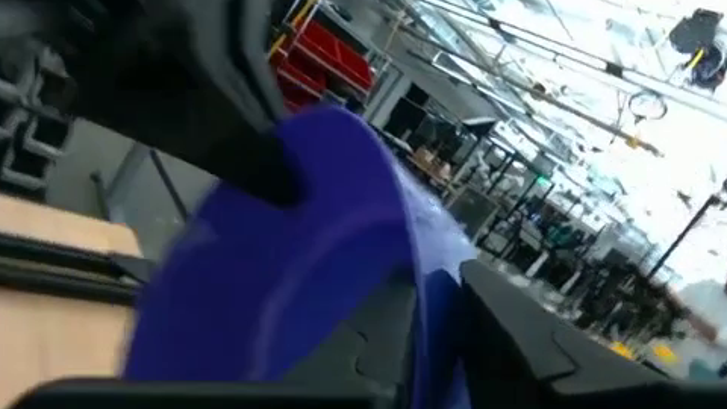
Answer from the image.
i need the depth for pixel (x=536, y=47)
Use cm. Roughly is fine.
That's 458 centimetres.
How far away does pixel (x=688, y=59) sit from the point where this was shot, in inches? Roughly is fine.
It's roughly 143 inches from the lens.
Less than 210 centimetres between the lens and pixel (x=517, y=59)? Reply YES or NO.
NO
